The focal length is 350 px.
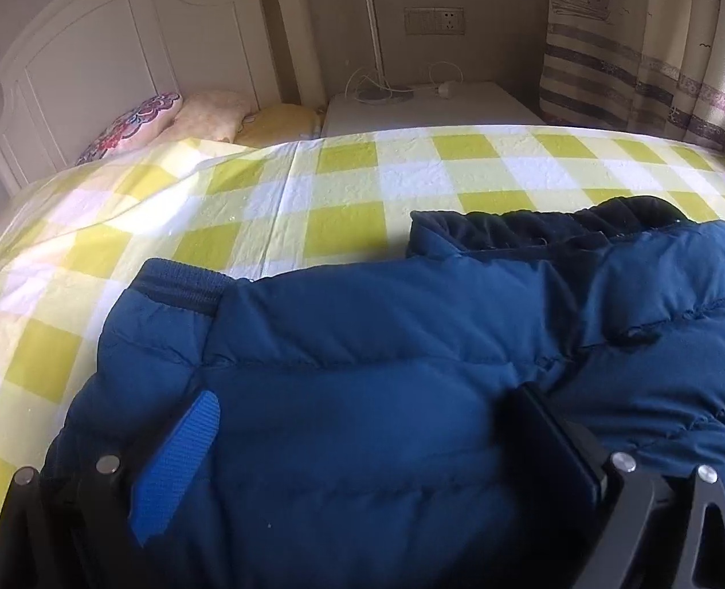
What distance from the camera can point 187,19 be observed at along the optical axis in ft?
2.26

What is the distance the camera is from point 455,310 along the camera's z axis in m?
0.12

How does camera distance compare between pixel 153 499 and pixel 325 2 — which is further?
pixel 325 2

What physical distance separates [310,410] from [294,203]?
0.674 ft

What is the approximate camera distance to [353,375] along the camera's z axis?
112 mm

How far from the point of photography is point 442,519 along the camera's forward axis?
0.270 feet

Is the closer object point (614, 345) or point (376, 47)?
point (614, 345)

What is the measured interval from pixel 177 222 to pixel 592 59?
876 millimetres

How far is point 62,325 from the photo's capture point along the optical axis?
0.20 m

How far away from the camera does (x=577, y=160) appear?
28.1 centimetres

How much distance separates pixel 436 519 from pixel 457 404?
36mm

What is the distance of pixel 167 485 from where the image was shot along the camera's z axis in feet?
0.23

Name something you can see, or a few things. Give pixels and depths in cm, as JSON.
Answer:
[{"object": "yellow-and-white checked bed sheet", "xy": [343, 200], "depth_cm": 26.8}]

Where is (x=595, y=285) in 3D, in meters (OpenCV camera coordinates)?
(0.089, -0.003, 0.114)

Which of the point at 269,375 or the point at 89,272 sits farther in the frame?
the point at 89,272

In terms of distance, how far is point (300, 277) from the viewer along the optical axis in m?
0.14

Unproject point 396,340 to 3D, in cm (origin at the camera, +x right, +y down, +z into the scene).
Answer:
(1.1, 1.5, 11.7)

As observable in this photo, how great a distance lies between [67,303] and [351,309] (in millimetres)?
242
